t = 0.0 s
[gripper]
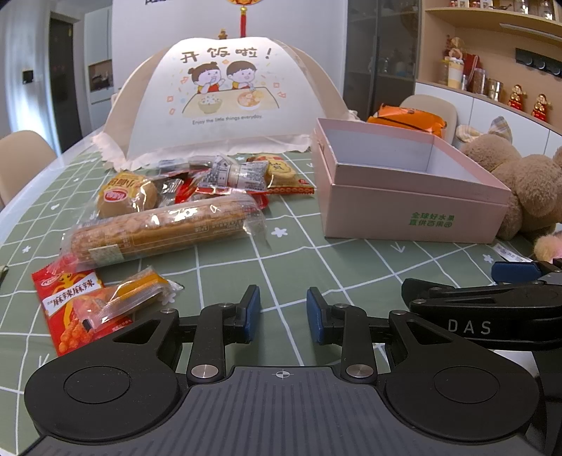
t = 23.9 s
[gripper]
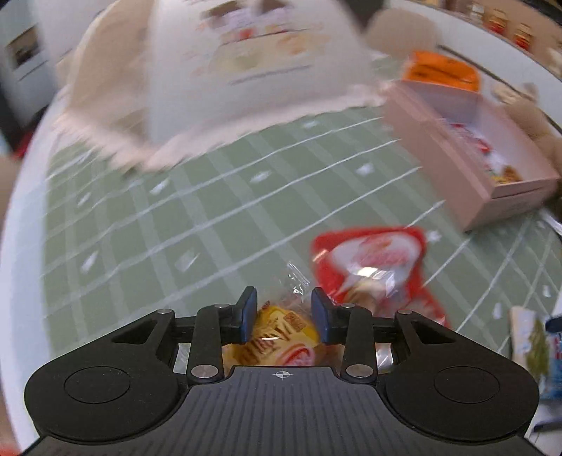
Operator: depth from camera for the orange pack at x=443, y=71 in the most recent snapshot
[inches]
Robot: 13.5
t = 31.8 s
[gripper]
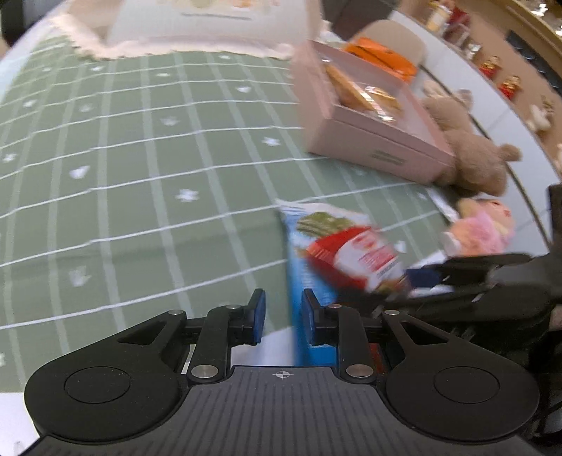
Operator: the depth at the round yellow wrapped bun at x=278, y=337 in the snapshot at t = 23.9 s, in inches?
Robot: 4.9
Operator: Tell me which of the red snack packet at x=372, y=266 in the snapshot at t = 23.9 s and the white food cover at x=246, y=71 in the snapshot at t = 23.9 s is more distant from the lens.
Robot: white food cover
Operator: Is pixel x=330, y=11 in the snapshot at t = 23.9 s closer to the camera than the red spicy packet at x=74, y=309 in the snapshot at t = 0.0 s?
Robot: No
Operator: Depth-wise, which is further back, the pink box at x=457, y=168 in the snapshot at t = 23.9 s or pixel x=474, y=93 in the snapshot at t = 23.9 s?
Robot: pixel x=474, y=93 in the snapshot at t = 23.9 s
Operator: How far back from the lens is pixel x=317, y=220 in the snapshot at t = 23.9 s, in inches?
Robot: 8.9
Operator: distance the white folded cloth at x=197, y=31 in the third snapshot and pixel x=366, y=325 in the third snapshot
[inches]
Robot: 17.8
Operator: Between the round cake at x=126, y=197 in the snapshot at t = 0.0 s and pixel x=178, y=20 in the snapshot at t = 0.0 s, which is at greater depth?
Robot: pixel x=178, y=20 in the snapshot at t = 0.0 s
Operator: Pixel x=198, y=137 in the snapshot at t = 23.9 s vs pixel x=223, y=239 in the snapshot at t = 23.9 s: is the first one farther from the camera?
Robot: Yes
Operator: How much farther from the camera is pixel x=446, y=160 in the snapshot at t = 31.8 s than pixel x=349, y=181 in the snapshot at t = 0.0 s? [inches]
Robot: 3.8
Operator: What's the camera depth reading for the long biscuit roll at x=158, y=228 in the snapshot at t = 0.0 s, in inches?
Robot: 7.5
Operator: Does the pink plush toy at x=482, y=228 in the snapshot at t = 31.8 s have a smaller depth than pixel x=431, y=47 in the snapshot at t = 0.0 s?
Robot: Yes
